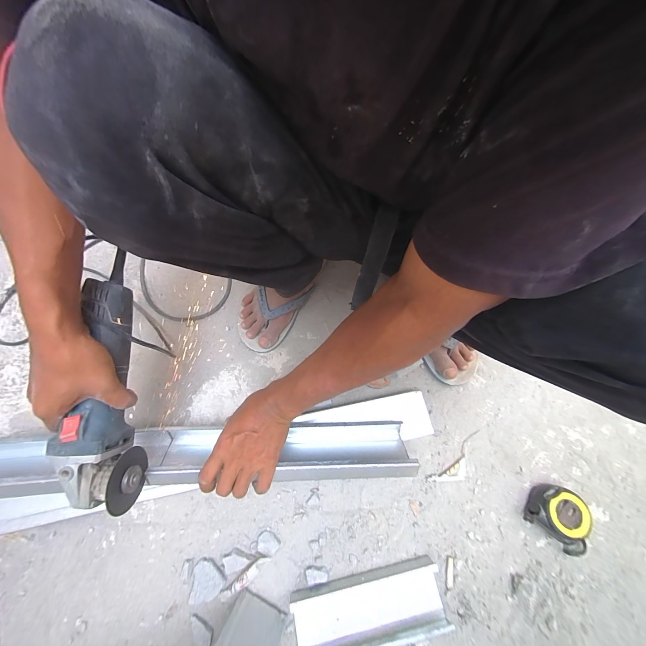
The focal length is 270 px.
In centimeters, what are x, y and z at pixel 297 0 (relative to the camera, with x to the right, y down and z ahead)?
(-1.2, -15.4, 12.9)

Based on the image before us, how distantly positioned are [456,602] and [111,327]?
62.1 cm

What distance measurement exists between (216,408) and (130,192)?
1.393 ft

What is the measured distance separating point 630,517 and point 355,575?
0.456 metres

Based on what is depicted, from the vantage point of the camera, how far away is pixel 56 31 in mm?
116

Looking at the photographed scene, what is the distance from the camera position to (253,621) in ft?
1.242

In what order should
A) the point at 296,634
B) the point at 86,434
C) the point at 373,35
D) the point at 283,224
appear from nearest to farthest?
the point at 373,35, the point at 283,224, the point at 86,434, the point at 296,634

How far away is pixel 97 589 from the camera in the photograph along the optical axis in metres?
0.408

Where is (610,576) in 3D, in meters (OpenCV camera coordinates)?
(0.440, 0.388, 0.415)

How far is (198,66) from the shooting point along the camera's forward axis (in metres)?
0.141

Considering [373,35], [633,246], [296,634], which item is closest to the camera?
[373,35]

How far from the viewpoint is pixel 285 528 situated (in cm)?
43.7

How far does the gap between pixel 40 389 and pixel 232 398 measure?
0.261 metres

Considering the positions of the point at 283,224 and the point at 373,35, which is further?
the point at 283,224

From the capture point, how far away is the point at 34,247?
0.258 metres

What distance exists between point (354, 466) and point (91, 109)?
415mm

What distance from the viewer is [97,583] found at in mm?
411

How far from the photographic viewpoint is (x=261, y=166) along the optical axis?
18.6 cm

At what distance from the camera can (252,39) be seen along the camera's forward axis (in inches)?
5.73

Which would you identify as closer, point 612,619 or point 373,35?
point 373,35

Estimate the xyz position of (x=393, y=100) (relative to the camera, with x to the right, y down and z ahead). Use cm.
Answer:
(3.9, -12.3, 15.0)

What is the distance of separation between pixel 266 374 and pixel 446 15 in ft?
1.608
